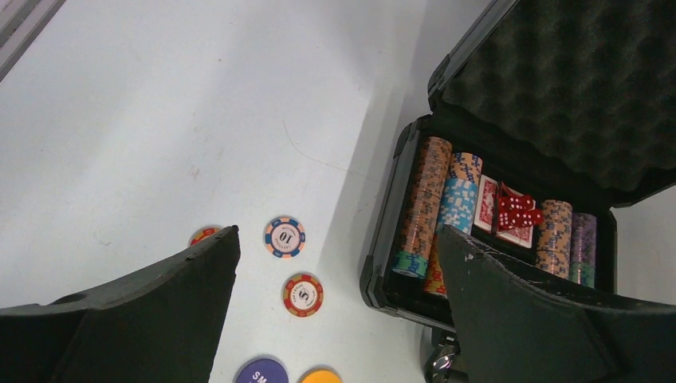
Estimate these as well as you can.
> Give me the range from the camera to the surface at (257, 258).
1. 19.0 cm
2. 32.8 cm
2.
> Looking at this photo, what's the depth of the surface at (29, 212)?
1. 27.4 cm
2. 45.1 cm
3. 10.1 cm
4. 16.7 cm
1.
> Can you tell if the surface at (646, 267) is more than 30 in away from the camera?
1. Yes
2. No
2.
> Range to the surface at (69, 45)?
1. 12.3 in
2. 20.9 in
1.
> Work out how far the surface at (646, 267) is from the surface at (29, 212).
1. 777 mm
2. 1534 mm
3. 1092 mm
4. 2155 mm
1.
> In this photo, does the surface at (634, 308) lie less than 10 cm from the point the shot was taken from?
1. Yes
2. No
1.
